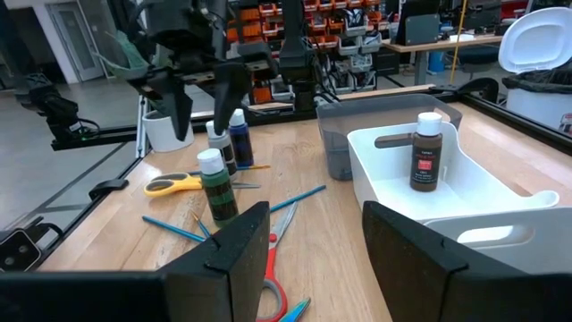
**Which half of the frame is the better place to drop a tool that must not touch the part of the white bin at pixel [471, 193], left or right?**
Left

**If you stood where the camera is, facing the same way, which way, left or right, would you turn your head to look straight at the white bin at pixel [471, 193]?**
Right

